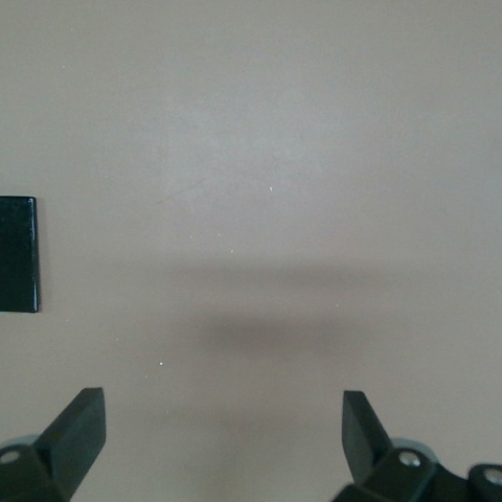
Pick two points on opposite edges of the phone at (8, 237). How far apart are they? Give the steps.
True size: about 15.6 cm
Edges: (7, 196), (12, 311)
Size in the image = sqrt((12 - 7)^2 + (311 - 196)^2) = 115 px
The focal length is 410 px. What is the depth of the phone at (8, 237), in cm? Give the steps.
Depth = focal length * true size / size in the image = 410 * 15.6 / 115 = 55.6 cm
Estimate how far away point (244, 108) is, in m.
0.519
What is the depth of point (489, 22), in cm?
50.5
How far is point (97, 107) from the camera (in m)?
0.519
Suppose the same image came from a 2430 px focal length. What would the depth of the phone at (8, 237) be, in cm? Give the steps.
Depth = focal length * true size / size in the image = 2430 * 15.6 / 115 = 329.6 cm
